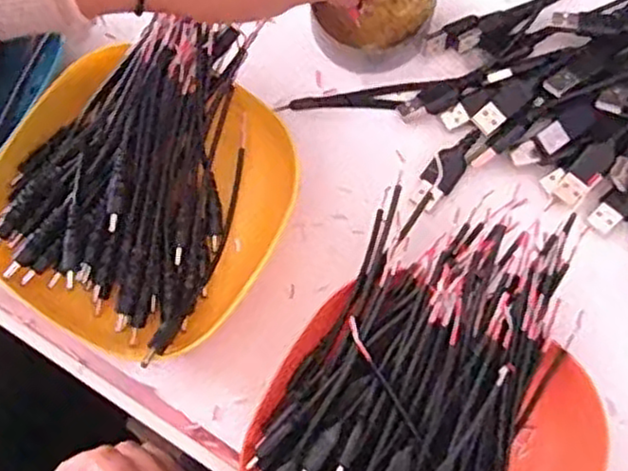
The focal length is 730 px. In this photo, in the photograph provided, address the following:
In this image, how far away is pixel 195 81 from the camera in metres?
0.344

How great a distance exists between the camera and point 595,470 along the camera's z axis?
31.4 cm

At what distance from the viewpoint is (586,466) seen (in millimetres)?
317

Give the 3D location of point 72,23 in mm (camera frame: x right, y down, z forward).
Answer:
(-89, -78, 258)

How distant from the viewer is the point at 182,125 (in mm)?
346

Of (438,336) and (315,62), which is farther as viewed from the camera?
(315,62)

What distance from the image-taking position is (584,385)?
0.328 metres

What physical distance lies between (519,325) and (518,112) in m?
0.110

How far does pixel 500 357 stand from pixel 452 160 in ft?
0.339

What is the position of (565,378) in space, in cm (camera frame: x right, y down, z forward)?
(11.1, 6.2, 33.4)

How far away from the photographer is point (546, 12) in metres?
0.371

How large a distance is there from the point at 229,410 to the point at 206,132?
0.134m

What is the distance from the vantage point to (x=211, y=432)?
0.351 metres

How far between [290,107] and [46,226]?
0.447 feet

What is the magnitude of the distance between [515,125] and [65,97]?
0.224 m

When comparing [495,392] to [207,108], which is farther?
[207,108]

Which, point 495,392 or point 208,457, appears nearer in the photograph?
point 495,392

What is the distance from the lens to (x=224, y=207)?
0.363m

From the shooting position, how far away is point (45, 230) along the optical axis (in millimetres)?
340

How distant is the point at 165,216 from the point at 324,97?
106 millimetres

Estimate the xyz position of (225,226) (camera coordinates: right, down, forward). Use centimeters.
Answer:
(-4.4, -0.5, 36.2)
